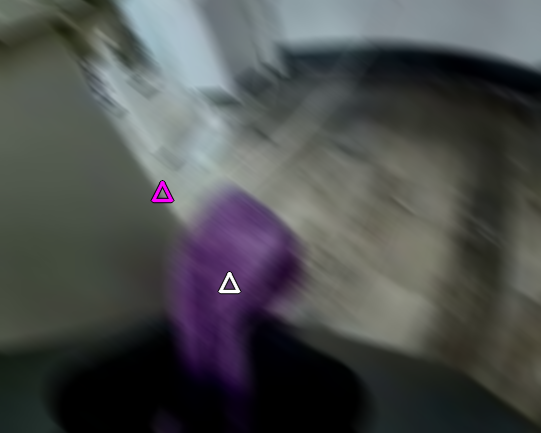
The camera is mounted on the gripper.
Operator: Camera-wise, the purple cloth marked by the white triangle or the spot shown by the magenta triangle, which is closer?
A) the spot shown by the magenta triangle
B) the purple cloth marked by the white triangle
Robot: B
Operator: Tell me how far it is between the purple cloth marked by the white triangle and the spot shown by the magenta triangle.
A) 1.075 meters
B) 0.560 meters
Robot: B
